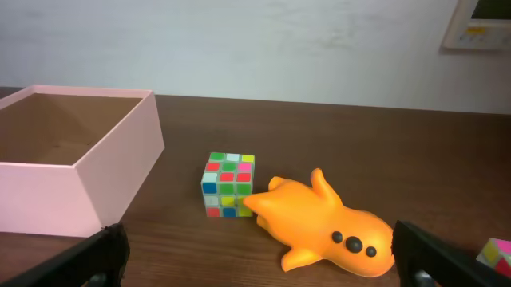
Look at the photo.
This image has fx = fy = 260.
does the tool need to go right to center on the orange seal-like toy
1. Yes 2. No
1.

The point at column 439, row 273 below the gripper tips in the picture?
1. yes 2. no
1.

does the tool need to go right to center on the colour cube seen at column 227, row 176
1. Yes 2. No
2.

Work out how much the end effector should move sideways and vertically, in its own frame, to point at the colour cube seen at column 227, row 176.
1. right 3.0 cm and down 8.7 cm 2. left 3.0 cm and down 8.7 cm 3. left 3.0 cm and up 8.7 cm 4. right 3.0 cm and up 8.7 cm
2.

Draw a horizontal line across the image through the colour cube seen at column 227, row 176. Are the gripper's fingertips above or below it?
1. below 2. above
1.

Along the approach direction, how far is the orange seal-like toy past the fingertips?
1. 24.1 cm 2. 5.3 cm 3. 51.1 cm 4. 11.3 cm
4.

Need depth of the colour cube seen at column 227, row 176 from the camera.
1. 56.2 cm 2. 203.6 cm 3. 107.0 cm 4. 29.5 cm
4.

